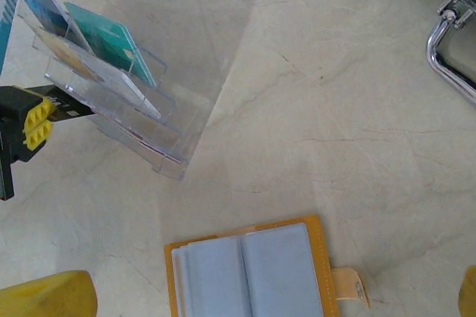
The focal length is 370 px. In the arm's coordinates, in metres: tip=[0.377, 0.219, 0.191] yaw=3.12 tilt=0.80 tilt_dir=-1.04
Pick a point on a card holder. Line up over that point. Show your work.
Card holder: pixel (251, 299)
Going straight down, the gripper lands at: (402, 248)
Error right in the image ≈ -0.118 m
Error up in the image ≈ -0.042 m
Image right, in the arm's axes = (cos(yaw), sin(yaw)) = (cos(3.12), sin(3.12)) = (-1.000, 0.022)
Image up, in the arm's axes = (-sin(yaw), cos(yaw)) = (-0.022, -1.000)
Move = error right * image right + error up * image up = -0.118 * (-1.000, 0.022) + (-0.042) * (-0.022, -1.000) = (0.119, 0.039) m
Target = tip + move = (0.377, 0.219) + (0.119, 0.039) = (0.496, 0.258) m
Distance to move = sqrt(0.119^2 + 0.039^2) = 0.125 m
Lined up before moving (within 0.02 m)? 0.125 >= 0.02, so no
